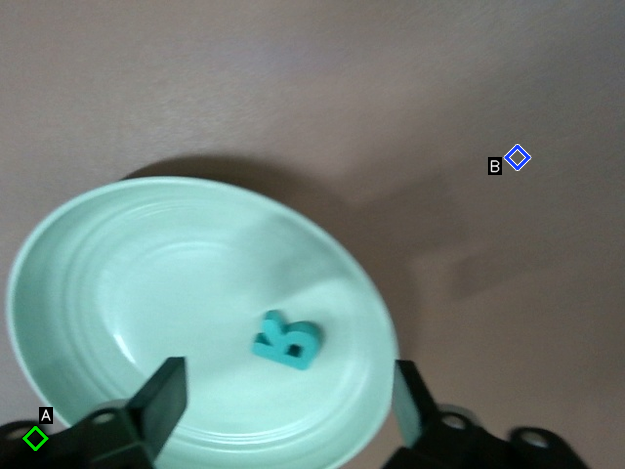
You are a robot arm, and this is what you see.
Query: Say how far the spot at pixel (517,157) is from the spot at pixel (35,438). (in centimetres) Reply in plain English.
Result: The segment joining the spot at pixel (517,157) and the spot at pixel (35,438) has a length of 20 cm.
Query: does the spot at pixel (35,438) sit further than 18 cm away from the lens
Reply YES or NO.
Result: NO
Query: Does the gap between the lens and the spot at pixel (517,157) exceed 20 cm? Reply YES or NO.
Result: NO
